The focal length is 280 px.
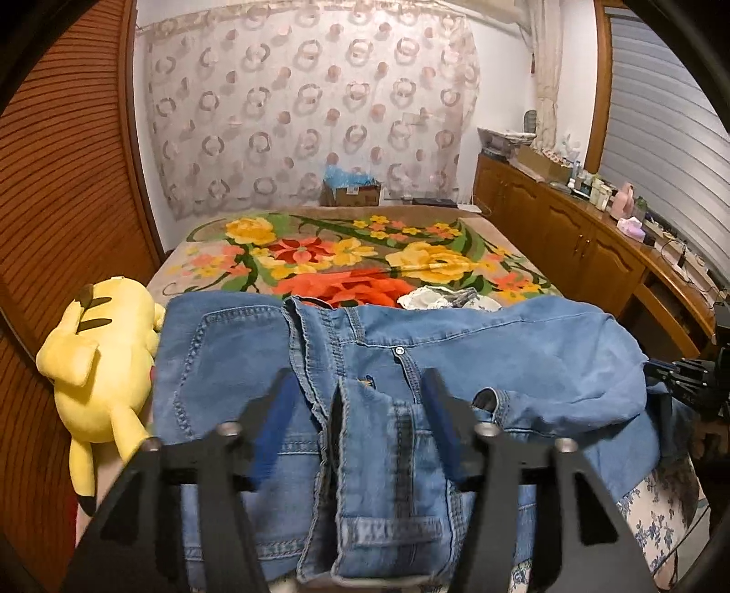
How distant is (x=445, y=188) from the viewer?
1.887 meters

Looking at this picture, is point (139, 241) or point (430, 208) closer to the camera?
point (139, 241)

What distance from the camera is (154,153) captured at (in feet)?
4.248

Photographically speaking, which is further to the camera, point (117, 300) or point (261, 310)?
point (117, 300)

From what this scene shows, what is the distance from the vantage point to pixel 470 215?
4.401 ft

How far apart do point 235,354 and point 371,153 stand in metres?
1.826

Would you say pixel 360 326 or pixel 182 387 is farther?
pixel 360 326

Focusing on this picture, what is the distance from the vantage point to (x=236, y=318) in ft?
0.796

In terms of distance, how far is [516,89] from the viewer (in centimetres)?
139.9

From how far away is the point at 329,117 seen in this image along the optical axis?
1489mm

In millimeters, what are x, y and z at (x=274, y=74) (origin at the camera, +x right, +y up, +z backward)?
(-508, 1405, -1217)

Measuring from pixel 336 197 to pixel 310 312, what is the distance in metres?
1.507

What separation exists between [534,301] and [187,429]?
16.94 inches

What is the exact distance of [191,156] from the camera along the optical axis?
1406mm

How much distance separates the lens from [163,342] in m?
0.219

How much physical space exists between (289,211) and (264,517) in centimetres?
119.8

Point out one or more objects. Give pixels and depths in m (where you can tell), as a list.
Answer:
- floral blanket (342, 260): 0.904 m
- yellow plush toy (101, 361)
- wooden slatted panel (59, 183)
- cardboard box (351, 192): 1.619 m

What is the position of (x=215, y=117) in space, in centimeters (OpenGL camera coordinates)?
(-88.8, 117.5, -128.9)
